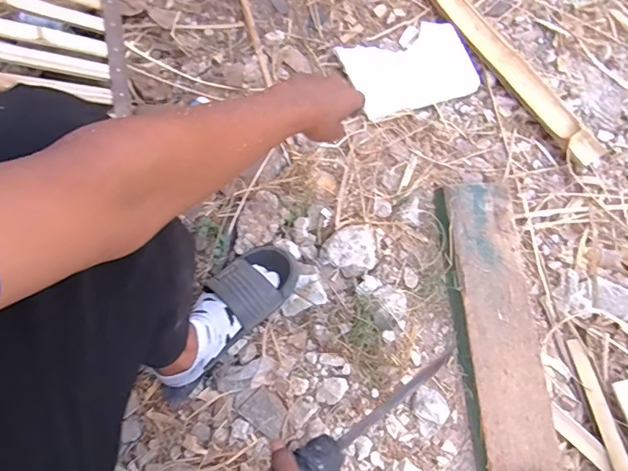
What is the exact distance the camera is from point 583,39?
88.9cm

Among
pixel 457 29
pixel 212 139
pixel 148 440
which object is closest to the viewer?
pixel 212 139

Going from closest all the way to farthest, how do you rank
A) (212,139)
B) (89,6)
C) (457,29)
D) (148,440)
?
1. (212,139)
2. (148,440)
3. (89,6)
4. (457,29)

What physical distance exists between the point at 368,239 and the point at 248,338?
256mm

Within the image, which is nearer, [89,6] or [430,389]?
[430,389]

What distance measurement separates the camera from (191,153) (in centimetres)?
27.0

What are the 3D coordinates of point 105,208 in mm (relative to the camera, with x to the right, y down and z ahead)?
(-104, -13, 216)

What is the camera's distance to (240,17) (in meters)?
0.902

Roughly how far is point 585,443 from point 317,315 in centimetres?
45.2

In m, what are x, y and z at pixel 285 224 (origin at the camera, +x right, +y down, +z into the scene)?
(-0.048, -0.019, 0.731)

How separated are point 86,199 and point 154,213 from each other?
5.6 cm

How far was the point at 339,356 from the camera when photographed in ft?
2.269

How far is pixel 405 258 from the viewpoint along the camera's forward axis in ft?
2.403

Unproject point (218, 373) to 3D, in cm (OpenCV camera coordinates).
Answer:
(-15.3, 22.1, 69.6)

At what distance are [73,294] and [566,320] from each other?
0.716 meters

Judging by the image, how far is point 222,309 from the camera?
63.8 centimetres

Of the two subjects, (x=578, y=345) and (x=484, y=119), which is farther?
(x=484, y=119)

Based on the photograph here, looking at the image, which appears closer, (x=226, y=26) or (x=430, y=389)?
(x=430, y=389)

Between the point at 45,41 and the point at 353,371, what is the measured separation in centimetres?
73.1

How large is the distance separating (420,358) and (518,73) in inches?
21.78

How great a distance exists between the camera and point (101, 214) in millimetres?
214

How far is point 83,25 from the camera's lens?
2.504ft

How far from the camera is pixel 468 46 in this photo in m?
0.871
